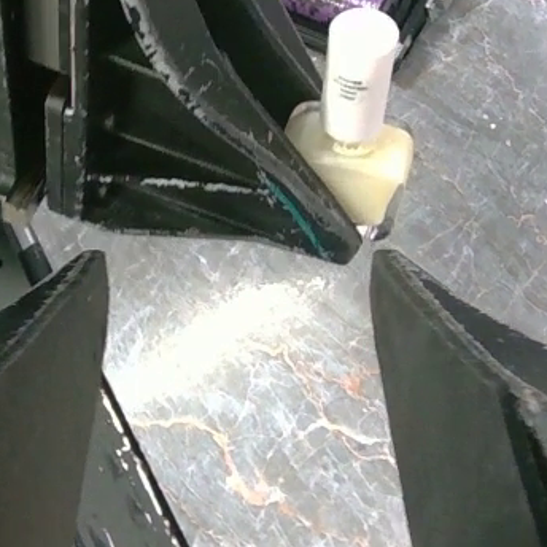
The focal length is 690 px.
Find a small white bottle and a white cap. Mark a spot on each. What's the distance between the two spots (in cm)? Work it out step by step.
Small white bottle: pixel (356, 150), depth ≈ 17.4 cm
White cap: pixel (366, 35), depth ≈ 15.0 cm
Offset in the image plane ≈ 2.4 cm
Depth offset = 17.4 − 15.0 = 2.4 cm
Distance = √(offset in the image plane² + depth offset²) = √(2.4² + 2.4²) = 3.4 cm
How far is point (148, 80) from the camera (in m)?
0.157
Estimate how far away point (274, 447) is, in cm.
40.5
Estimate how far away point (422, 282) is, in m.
0.121
